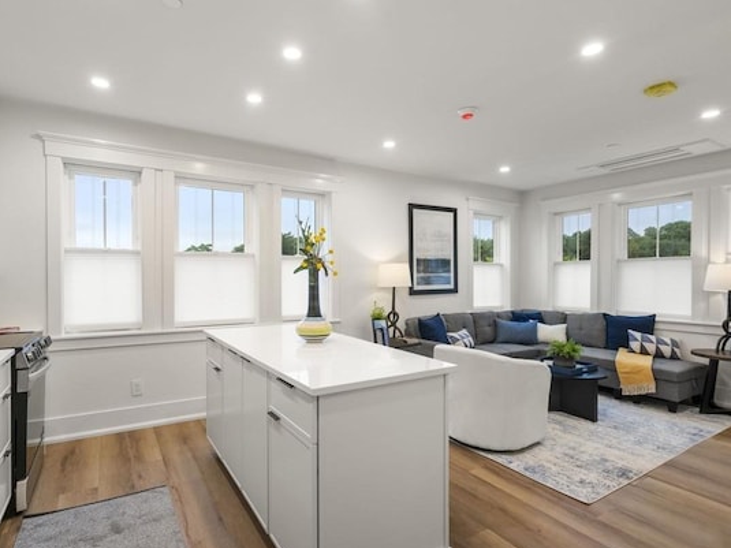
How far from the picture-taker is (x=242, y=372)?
2293 millimetres

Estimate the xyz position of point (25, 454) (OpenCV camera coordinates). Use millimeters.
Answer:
(-1886, 999, 2217)

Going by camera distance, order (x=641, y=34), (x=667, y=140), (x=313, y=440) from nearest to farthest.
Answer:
(x=313, y=440) < (x=641, y=34) < (x=667, y=140)

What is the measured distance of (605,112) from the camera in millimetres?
3610

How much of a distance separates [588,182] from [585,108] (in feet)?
8.71

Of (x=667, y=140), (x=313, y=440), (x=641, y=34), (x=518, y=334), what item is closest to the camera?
(x=313, y=440)

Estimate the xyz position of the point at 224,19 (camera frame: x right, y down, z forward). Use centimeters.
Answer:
(-76, -136, 225)

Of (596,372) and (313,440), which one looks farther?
(596,372)

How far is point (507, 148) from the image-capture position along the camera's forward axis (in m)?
4.55

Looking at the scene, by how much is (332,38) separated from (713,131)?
374cm

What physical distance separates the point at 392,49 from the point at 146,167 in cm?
236

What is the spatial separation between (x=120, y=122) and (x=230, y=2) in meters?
1.98

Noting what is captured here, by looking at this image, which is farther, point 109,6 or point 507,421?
point 507,421

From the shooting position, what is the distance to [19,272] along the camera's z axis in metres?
3.08

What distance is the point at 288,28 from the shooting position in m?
2.34

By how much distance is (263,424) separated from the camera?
200cm

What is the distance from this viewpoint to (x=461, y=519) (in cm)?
234

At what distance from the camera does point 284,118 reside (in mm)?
3577

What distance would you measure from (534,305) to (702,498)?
4.01 meters

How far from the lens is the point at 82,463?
9.32 feet

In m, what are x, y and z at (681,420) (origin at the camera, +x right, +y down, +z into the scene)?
(2.85, 1.33, 4.04)

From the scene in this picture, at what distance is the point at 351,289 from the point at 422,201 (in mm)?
1610

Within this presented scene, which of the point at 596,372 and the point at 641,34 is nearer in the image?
the point at 641,34
